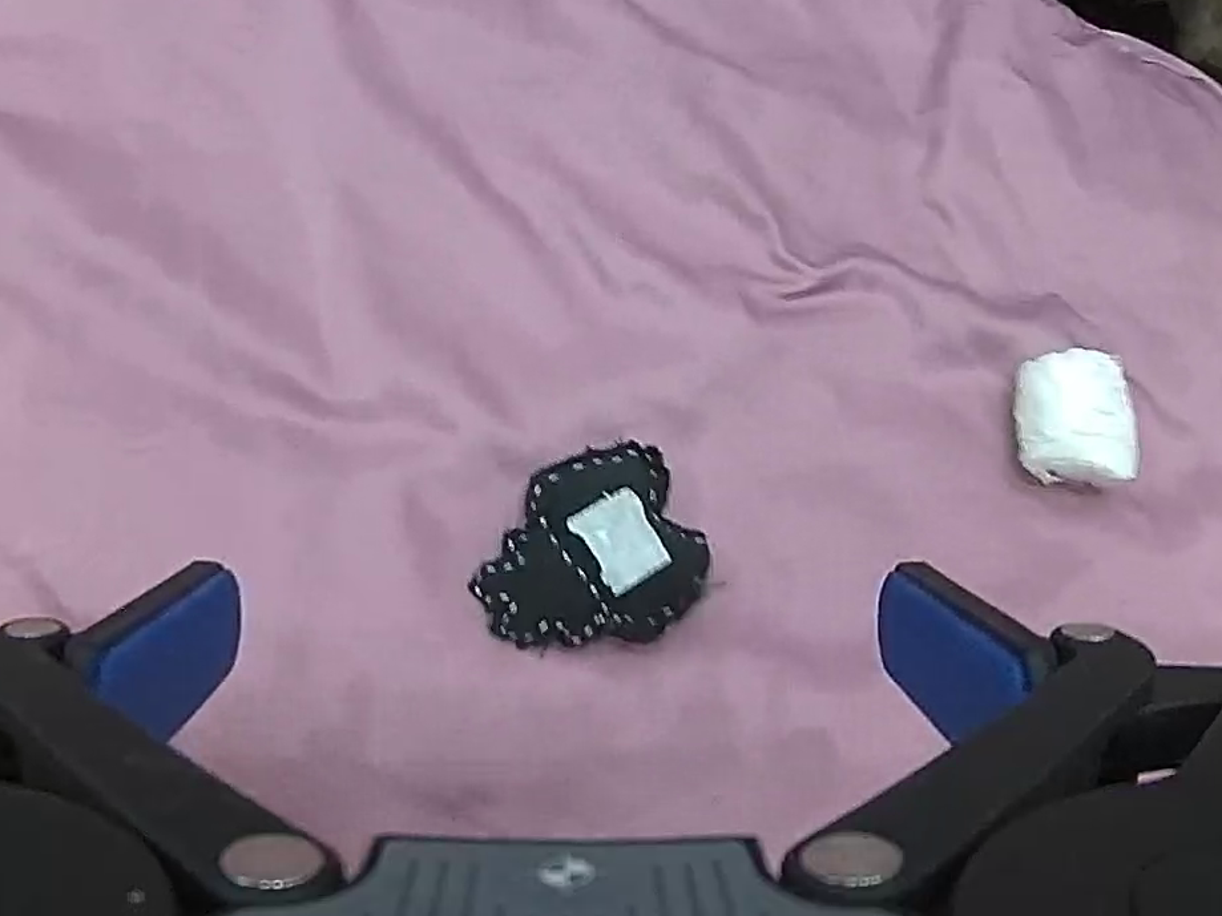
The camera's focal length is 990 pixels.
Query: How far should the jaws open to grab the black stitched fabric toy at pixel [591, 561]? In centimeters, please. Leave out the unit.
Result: 5.7
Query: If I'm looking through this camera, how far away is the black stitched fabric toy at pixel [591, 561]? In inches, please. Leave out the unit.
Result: 10.5
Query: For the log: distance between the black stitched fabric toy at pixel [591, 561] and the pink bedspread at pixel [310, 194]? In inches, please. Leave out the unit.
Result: 6.1
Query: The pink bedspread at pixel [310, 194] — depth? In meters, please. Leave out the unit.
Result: 0.324
